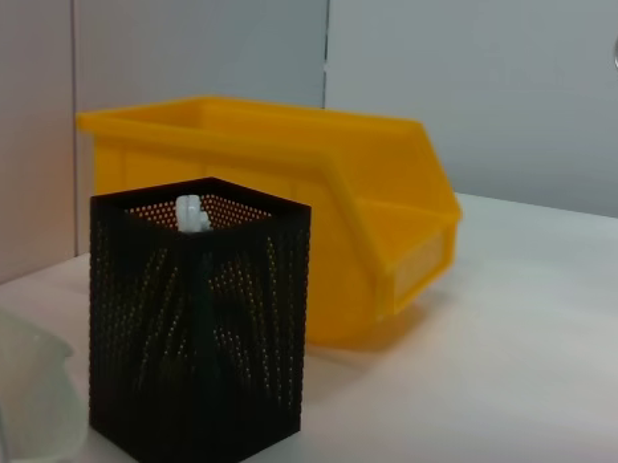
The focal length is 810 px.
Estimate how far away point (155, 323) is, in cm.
33.3
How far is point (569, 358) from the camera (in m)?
0.481
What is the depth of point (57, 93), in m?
0.579
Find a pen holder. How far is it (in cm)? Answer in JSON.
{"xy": [196, 313], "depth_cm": 32.3}
